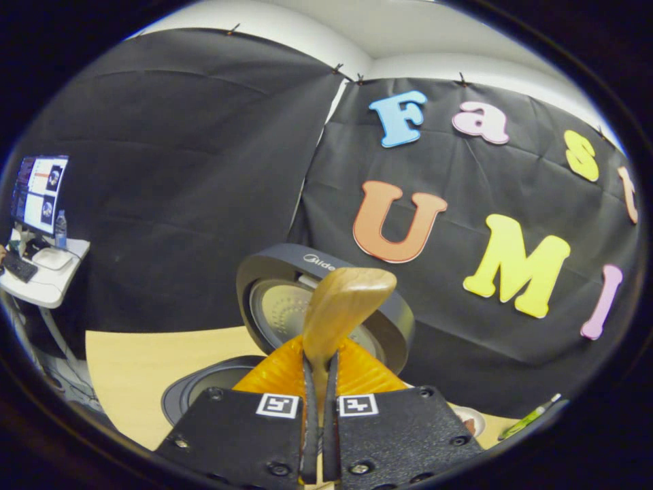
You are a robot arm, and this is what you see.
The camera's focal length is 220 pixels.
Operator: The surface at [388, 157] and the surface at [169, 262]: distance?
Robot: Approximately 1100 millimetres.
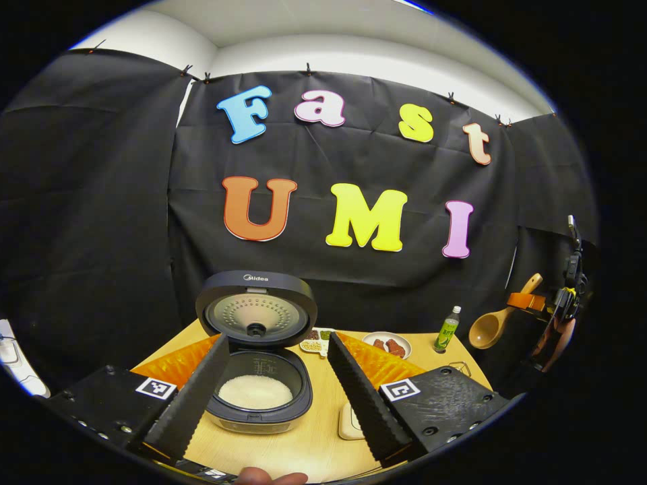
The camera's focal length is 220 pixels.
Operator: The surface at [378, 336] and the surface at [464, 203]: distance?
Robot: Approximately 730 millimetres.
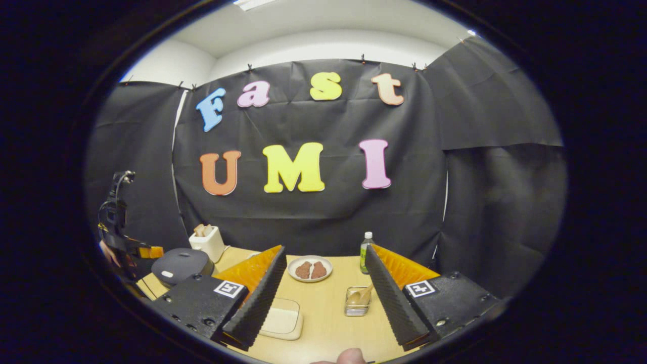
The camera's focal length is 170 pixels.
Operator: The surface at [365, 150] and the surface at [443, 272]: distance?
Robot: Approximately 1048 millimetres.
